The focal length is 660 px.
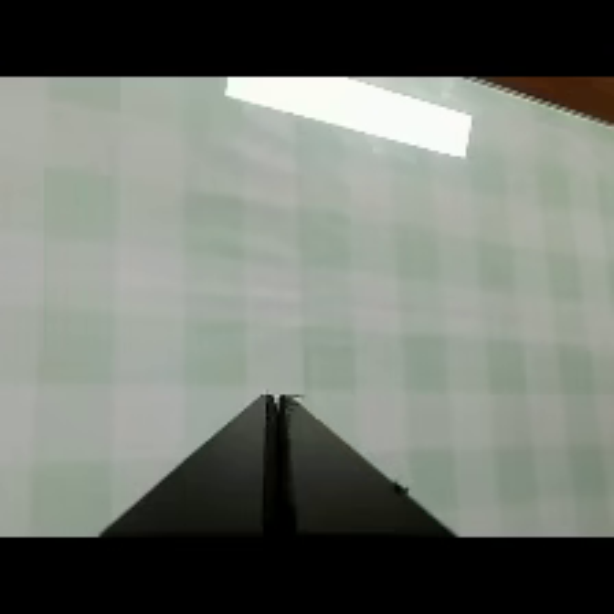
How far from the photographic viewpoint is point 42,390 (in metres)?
0.322

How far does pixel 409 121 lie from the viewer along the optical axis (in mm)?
475

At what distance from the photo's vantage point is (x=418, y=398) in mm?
433

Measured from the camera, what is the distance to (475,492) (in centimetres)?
44.3

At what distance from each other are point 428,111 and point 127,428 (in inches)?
12.50

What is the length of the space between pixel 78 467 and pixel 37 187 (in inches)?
5.66

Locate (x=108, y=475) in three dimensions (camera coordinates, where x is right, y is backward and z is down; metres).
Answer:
(-0.089, -0.330, 0.079)

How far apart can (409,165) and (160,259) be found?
0.202 metres

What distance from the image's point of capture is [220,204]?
0.387m

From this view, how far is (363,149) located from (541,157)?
0.591 feet

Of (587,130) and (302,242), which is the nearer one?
(302,242)

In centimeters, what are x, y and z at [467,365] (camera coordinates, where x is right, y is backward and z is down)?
(12.6, -45.9, 3.4)

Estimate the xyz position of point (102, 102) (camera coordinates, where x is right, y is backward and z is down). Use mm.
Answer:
(-101, -364, -119)

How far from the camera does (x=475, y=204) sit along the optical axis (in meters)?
0.491

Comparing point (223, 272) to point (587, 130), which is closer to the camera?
point (223, 272)

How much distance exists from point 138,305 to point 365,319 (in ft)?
0.487

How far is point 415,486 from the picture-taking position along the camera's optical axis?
0.420 metres

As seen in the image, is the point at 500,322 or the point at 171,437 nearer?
the point at 171,437

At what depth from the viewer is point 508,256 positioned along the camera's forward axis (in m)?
0.498

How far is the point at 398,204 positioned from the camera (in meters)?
0.455

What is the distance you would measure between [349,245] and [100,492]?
21.4 centimetres
